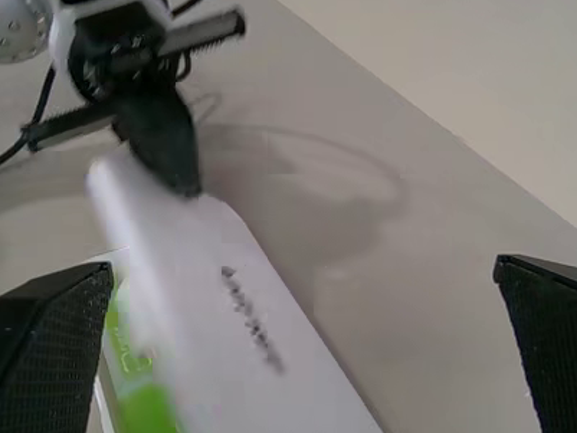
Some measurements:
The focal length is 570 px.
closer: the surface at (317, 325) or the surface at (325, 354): the surface at (325, 354)
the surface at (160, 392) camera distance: 22.1 centimeters
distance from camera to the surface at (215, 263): 25.5 centimeters
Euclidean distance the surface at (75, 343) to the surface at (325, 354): 16.2 centimeters
